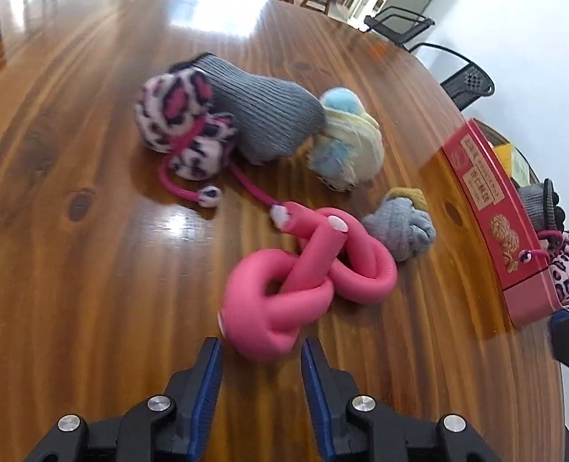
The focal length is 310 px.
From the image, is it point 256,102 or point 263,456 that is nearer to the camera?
point 263,456

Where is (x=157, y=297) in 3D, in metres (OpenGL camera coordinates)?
(-0.061, -0.031, -0.134)

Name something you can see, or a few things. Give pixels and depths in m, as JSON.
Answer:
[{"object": "pastel cream-and-blue sock ball", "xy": [349, 145], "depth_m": 0.180}, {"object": "glossy brown wooden tabletop", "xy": [10, 266], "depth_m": 0.108}, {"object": "knotted pink foam tube", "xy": [302, 281], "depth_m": 0.136}, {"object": "pink-and-black leopard-print fleece pouch", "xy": [183, 128], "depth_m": 0.148}]

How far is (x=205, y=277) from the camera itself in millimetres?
149

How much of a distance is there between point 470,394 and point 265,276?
18.8 cm

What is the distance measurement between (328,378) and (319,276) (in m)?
0.055

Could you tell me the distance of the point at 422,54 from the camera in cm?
235.7

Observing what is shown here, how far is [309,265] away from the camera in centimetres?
13.6

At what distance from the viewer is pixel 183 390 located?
82mm

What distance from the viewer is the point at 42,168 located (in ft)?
0.467

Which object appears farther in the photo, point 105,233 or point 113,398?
point 105,233

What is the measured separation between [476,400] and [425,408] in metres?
0.064

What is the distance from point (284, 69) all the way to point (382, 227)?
0.688 ft

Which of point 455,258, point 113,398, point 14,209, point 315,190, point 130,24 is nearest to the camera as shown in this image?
point 113,398

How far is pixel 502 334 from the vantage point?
22.2cm

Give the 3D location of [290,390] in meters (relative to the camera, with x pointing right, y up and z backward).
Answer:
(0.004, -0.078, -0.135)

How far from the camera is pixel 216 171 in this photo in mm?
168

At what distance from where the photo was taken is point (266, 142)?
16.8 centimetres
